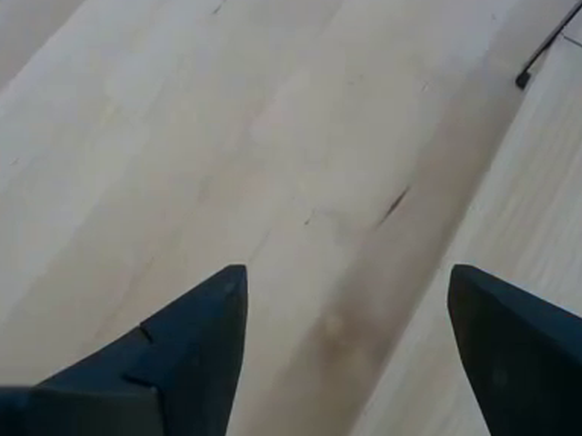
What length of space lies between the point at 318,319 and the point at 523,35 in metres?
0.231

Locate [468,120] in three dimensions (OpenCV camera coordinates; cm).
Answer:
(11.2, -6.1, 30.5)

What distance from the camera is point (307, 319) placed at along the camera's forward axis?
0.275 meters

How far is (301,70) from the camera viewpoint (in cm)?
31.1

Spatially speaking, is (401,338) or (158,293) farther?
(158,293)

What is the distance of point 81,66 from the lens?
1.015ft

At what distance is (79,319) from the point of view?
27.4cm

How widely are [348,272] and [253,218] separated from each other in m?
0.064

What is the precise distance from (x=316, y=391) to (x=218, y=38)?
0.733 feet

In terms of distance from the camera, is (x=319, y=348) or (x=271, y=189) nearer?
(x=319, y=348)

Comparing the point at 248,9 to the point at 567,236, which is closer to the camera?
the point at 567,236

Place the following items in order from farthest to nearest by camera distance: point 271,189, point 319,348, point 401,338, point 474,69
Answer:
point 474,69, point 271,189, point 319,348, point 401,338

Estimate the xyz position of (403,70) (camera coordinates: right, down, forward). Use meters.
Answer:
(0.072, -0.095, 0.312)

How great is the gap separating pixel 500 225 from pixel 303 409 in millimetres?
140

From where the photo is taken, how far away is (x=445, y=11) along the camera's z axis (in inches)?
12.73

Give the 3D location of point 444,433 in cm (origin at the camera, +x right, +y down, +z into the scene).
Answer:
(6.9, 9.6, 22.0)

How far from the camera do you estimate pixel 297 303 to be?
0.909 ft

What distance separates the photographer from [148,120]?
301 millimetres

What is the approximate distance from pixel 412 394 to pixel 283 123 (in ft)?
0.557

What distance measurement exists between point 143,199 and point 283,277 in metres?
0.094

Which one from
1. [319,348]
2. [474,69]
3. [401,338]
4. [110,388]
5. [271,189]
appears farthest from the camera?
[474,69]

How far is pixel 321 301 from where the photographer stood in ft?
0.911

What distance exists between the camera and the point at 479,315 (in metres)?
0.090
